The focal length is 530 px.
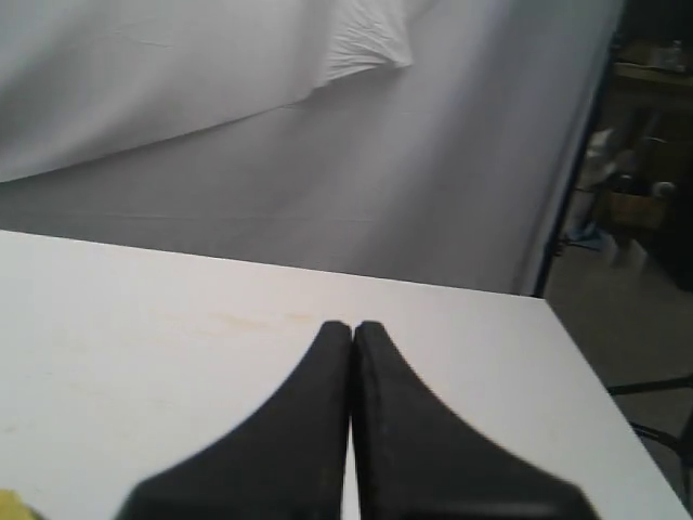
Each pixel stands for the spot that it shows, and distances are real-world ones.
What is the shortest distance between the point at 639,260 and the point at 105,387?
3811 millimetres

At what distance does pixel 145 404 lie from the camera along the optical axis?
447 mm

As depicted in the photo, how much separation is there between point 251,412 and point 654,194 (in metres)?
3.94

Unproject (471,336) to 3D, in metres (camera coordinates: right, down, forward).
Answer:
(0.149, 0.116, 0.634)

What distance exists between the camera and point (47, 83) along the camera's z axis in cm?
116.4

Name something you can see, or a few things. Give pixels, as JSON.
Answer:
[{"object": "yellow sponge", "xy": [9, 505]}]

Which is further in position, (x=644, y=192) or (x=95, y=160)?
(x=644, y=192)

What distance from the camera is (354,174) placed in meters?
1.25

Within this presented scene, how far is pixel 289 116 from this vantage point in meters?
1.20

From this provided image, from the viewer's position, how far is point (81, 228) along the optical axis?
1.31 meters

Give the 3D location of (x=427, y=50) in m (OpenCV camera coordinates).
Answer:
(0.171, -0.396, 1.129)

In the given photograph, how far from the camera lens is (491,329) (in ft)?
2.15

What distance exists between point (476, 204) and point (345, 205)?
1.016ft

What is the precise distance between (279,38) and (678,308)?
2.83m

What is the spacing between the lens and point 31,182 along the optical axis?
1.27 metres

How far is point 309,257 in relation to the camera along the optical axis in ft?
4.38

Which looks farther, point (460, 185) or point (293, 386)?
point (460, 185)

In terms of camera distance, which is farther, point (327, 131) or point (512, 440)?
point (327, 131)
